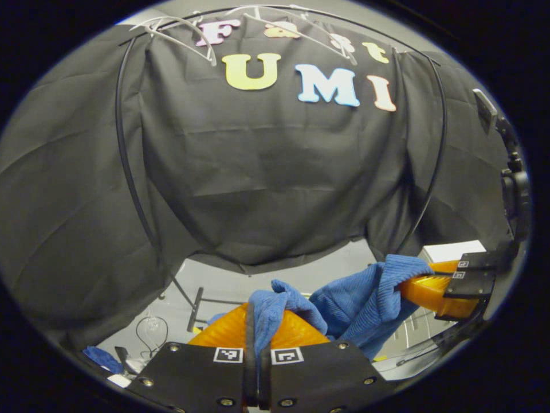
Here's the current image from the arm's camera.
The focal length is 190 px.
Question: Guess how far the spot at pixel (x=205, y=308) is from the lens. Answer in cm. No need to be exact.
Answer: Roughly 82 centimeters from the viewpoint.

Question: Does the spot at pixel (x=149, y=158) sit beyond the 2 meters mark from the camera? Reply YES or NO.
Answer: NO

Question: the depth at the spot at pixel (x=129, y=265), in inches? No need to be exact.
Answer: Approximately 27 inches.

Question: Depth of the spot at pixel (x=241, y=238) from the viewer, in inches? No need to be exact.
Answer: 44 inches.

